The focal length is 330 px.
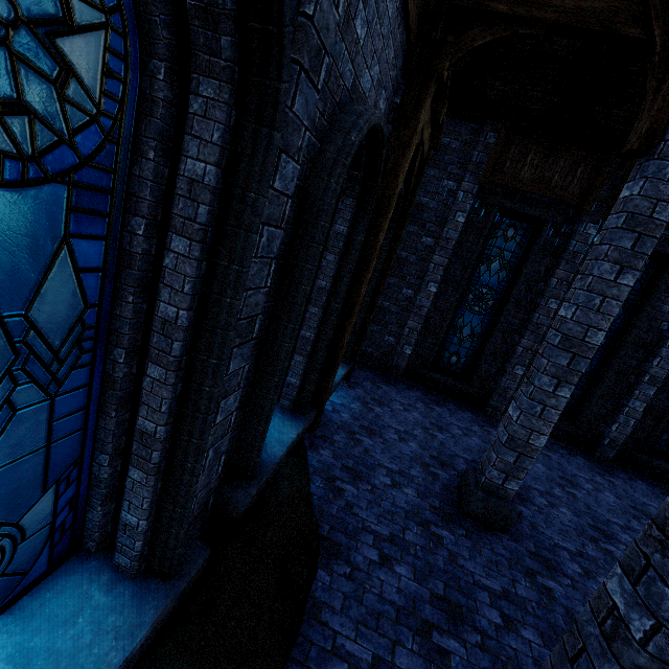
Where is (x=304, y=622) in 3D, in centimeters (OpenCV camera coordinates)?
(-28, 274, 318)

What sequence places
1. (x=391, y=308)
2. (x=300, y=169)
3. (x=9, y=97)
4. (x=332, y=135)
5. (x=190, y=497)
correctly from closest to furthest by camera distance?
(x=9, y=97) < (x=190, y=497) < (x=300, y=169) < (x=332, y=135) < (x=391, y=308)

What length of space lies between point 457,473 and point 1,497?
6.45 m

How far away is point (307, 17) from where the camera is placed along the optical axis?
1.99 m

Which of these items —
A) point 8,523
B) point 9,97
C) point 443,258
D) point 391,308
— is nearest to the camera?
point 9,97

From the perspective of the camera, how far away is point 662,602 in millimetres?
1990

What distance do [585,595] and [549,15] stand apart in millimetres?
7494

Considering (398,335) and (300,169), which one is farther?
(398,335)

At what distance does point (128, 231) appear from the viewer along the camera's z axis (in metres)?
1.87

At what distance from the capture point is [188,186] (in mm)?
1747

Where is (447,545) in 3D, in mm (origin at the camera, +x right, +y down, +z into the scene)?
(1573, 2922, 4641)

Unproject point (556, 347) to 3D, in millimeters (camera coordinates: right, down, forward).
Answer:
(3040, 179, 4578)

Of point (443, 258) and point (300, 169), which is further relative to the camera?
point (443, 258)

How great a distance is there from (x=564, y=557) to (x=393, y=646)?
355 centimetres

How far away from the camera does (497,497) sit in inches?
203

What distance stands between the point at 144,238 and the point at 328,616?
3750mm

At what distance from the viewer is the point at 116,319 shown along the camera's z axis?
2.02 m

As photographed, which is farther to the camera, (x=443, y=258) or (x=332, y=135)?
(x=443, y=258)

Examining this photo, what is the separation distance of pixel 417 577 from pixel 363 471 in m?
1.75

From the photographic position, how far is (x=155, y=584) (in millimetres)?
2531

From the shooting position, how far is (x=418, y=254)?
9367 millimetres

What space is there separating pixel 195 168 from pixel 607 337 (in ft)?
35.6

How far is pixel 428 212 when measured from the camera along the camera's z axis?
29.8 feet
